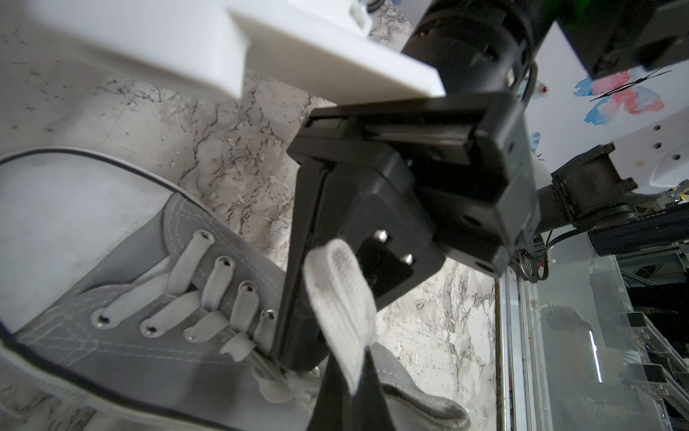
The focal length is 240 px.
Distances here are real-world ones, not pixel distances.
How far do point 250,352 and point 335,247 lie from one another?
0.08 meters

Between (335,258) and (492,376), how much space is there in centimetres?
29.0

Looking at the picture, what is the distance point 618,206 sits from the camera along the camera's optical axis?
0.29 metres

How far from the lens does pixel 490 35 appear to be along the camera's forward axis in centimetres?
8.7

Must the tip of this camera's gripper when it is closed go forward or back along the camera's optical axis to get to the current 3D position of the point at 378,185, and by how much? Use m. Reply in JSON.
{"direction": "back", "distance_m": 0.022}

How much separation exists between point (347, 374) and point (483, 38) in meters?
0.12

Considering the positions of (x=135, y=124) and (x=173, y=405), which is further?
(x=135, y=124)

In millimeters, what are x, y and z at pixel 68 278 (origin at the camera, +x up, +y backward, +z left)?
(-20, -90, 104)

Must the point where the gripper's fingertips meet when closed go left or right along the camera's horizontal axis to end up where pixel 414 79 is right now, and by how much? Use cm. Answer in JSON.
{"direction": "right", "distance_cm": 1.9}

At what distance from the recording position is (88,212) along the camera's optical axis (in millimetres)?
98

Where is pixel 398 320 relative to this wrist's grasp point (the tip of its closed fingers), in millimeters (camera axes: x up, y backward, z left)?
(-34, -122, -46)

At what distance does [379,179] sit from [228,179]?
143 millimetres

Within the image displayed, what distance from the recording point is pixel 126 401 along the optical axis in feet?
0.32

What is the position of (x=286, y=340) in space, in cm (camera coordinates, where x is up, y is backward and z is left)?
(-4.2, -9.0, 2.3)

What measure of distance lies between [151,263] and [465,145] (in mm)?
127

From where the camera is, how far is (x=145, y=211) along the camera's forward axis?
10.8 cm

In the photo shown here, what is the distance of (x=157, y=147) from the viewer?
0.16 meters

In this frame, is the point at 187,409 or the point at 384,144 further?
the point at 187,409

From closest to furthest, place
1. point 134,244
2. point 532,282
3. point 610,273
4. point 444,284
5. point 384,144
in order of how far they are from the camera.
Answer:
point 384,144, point 134,244, point 444,284, point 532,282, point 610,273

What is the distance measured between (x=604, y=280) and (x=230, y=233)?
0.82m

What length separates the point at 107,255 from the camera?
3.83 inches

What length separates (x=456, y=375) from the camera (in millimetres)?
232

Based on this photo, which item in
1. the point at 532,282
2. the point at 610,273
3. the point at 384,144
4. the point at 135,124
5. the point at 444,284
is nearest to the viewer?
the point at 384,144

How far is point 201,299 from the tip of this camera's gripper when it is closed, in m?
0.07

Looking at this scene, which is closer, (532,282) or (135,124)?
(135,124)

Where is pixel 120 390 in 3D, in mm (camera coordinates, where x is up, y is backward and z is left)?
(-65, -98, 93)

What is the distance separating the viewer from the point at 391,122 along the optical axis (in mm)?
81
